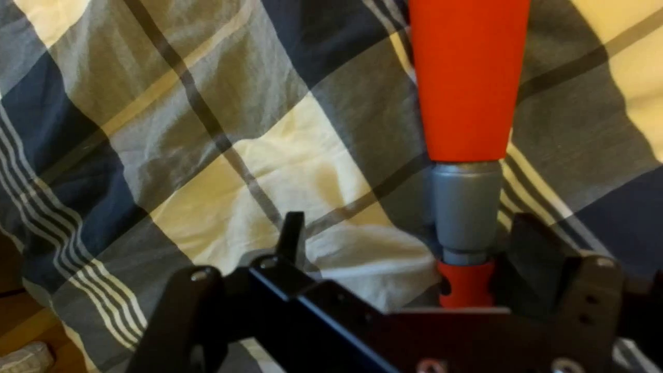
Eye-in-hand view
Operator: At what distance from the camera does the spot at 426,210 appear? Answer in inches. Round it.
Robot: 10 inches
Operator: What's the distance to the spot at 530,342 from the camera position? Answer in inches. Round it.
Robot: 3 inches
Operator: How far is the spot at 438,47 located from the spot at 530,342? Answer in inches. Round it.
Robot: 6 inches
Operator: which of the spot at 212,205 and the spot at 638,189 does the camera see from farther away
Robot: The spot at 212,205
